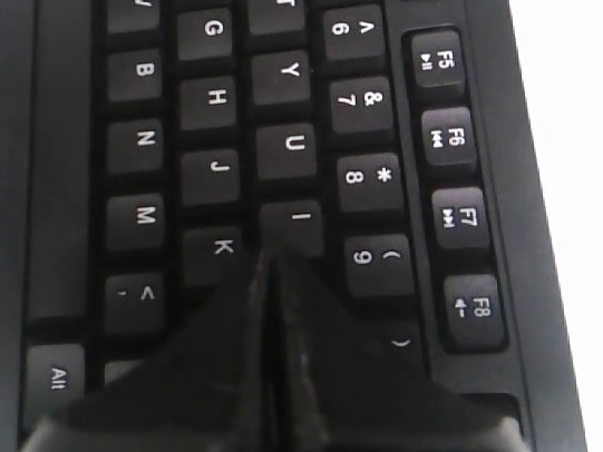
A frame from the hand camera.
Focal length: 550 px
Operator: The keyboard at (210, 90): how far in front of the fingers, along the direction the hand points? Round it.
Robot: Roughly 4 cm
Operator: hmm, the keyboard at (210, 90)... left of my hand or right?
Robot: Left
